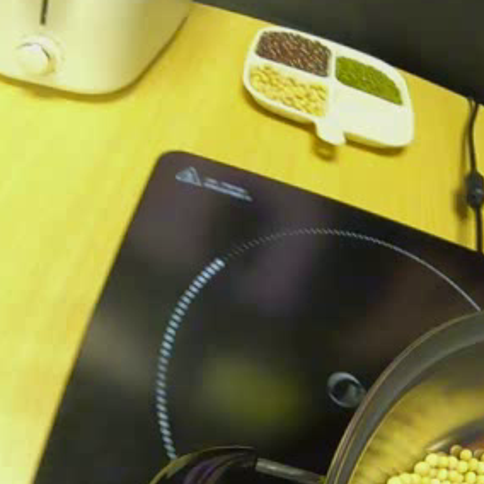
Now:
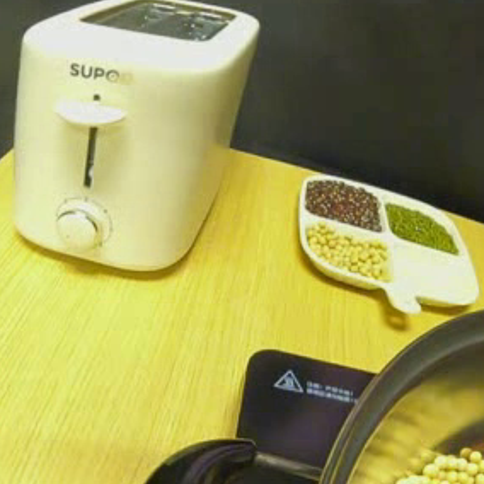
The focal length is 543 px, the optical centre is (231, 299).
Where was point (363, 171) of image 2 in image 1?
[321, 29]
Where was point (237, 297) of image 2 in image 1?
[175, 119]
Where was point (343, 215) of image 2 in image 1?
[291, 60]
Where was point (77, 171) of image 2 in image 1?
[34, 13]
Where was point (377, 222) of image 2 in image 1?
[324, 69]
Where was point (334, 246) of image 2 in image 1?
[276, 84]
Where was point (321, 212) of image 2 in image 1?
[269, 56]
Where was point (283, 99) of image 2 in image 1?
out of view
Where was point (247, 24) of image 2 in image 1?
out of view
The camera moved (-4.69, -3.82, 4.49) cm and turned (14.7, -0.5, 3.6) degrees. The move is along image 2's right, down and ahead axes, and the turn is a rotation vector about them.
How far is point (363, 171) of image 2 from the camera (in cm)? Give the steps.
Match in image 1: (321, 29)
Lens distortion: too large to triangulate
Estimated depth ~ 50.8 cm
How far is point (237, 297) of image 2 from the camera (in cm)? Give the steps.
Match in image 1: (175, 119)
Lens distortion: too large to triangulate
Estimated depth ~ 34.5 cm
